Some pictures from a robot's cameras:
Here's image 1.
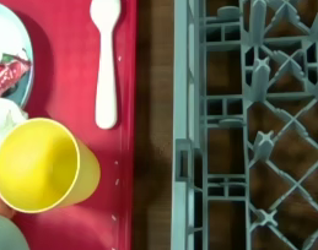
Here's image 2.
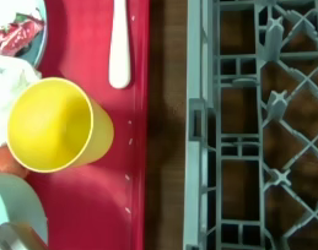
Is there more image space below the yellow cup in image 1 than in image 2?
no
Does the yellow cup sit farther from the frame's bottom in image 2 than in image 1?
yes
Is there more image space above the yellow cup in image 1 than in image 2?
yes
